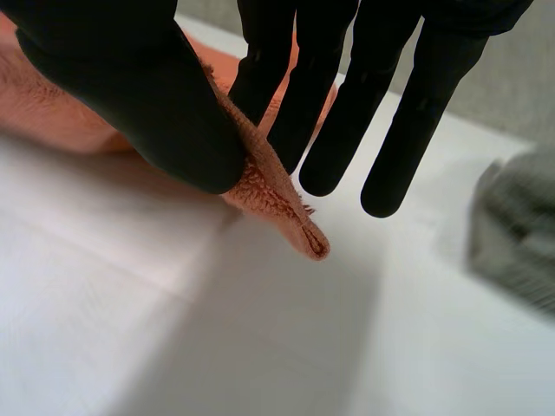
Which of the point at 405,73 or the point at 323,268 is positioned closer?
the point at 323,268

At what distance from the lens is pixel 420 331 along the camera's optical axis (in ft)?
0.88

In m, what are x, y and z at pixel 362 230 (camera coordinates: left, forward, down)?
(-0.086, 0.331, 0.025)

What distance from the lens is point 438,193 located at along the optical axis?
1.301 feet

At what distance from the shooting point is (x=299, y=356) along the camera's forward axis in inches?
9.29

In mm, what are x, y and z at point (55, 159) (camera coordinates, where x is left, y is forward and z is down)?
(198, 307, -42)

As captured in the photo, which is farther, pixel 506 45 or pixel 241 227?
pixel 506 45

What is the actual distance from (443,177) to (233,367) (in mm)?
340

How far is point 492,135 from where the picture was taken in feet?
1.76

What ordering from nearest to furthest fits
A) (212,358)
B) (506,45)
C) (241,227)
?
(212,358) → (241,227) → (506,45)

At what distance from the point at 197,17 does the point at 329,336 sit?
61.8 cm

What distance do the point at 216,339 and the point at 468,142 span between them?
462mm

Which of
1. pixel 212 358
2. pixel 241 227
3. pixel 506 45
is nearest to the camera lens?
pixel 212 358

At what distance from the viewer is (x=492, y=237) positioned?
264 millimetres

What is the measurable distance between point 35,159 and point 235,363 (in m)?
0.25

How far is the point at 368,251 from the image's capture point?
313 mm

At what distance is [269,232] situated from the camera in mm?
302

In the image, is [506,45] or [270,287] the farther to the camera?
[506,45]

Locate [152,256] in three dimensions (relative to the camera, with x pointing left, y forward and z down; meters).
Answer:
(0.094, 0.263, 0.040)

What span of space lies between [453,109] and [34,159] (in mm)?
598

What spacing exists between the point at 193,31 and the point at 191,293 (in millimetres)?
496

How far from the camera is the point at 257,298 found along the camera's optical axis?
0.847ft

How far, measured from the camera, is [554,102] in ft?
1.71
